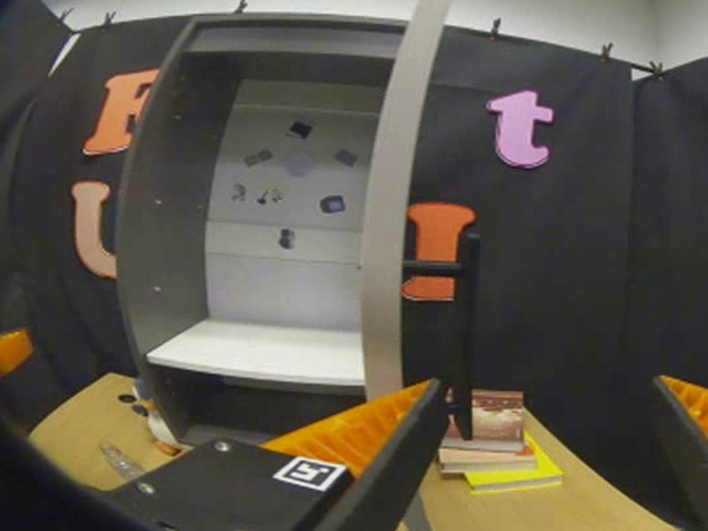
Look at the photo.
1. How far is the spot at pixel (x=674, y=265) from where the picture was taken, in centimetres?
74.8 centimetres
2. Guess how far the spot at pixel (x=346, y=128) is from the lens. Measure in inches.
34.3 inches
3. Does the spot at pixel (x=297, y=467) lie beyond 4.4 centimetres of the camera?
Yes
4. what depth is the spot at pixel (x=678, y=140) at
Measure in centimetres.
73.0 centimetres
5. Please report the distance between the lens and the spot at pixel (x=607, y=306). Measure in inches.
33.4 inches
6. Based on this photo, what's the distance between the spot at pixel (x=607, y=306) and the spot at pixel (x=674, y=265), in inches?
7.8 inches
